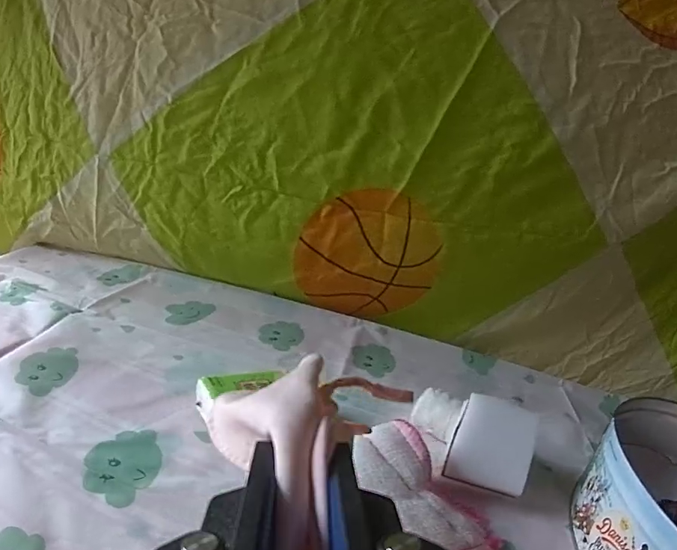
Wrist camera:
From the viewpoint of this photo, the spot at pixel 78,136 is eighteen inches away.
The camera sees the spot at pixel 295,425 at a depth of four inches.
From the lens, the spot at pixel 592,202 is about sixteen inches away.
